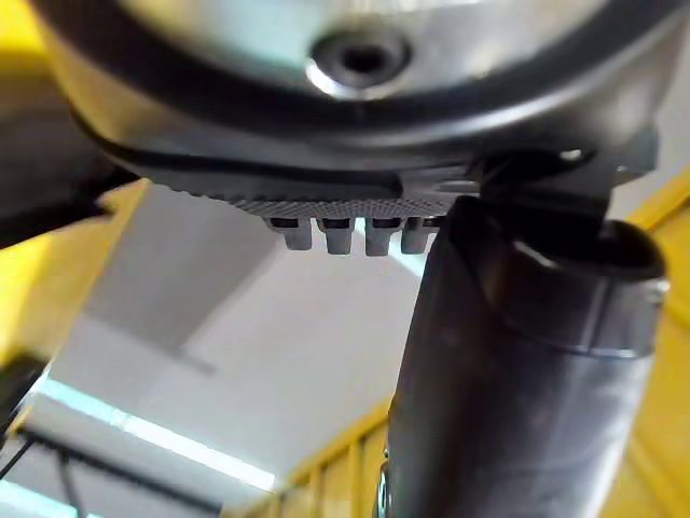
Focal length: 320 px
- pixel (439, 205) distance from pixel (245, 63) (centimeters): 6
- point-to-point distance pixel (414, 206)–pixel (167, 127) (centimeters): 6
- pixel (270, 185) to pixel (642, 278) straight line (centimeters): 6
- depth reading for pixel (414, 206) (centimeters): 8
